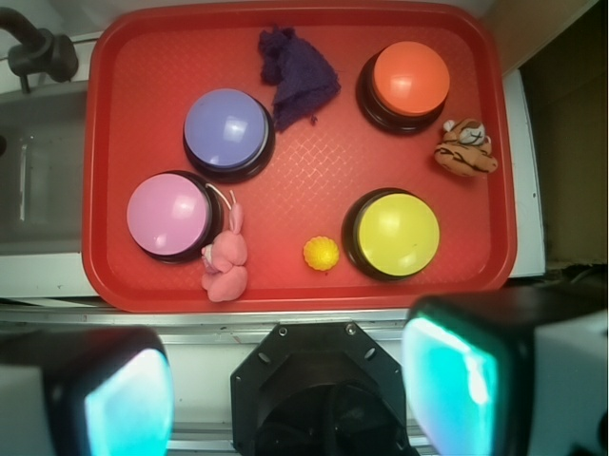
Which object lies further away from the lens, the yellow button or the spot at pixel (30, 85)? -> The spot at pixel (30, 85).
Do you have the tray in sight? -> Yes.
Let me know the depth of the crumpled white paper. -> No crumpled white paper in view, so I can't say.
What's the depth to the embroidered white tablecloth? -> I don't see an embroidered white tablecloth.
